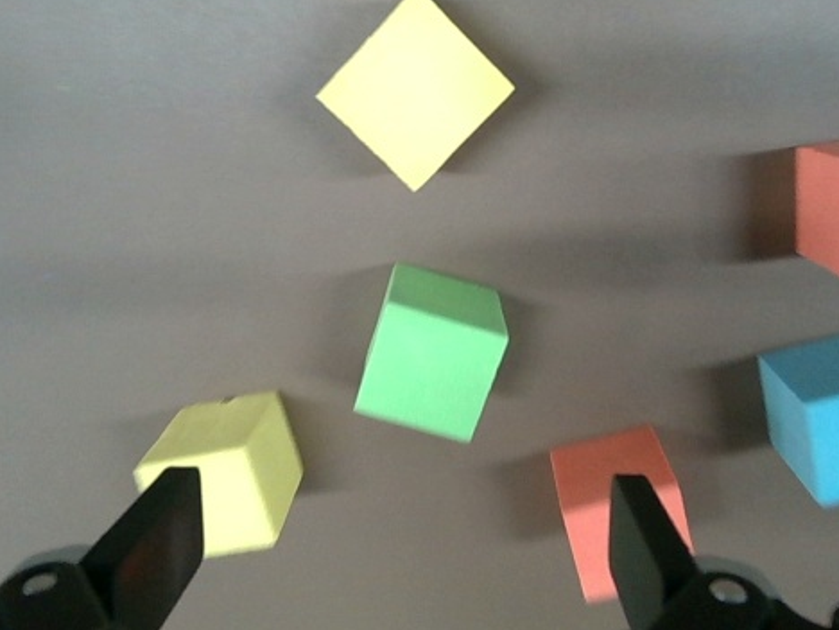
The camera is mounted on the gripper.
Does the green block at (438, 345) appear to the left or to the right of the orange block at (585, 467) in the frame? Answer: left
Does the yellow block at (418, 87) need to move down or up in the image so that it reaches the green block at (438, 345)? Answer: down
Which way does the green block at (438, 345) have to go in the picture to reach the orange block at (585, 467)? Up or down? Answer: down
Getting the yellow block at (418, 87) to the orange block at (585, 467) means moving it which way on screen, right or left? Answer: right
If the camera-carrying gripper advances 12 centimeters, do the fingertips stop short of the point even with the green block at (438, 345)? (yes/no) Answer: yes
